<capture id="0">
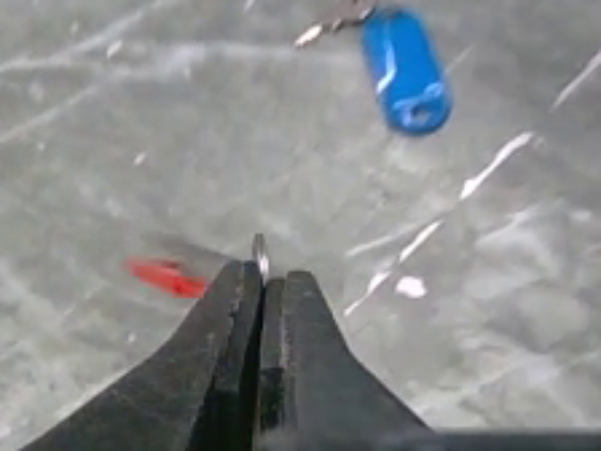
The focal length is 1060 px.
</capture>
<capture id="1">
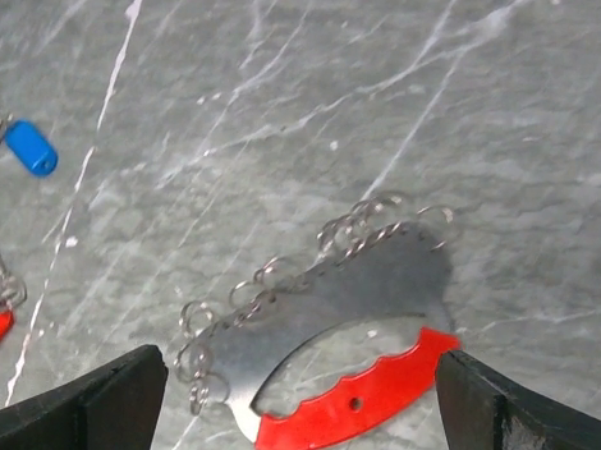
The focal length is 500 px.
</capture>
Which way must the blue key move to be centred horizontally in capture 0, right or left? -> left
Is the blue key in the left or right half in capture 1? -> left
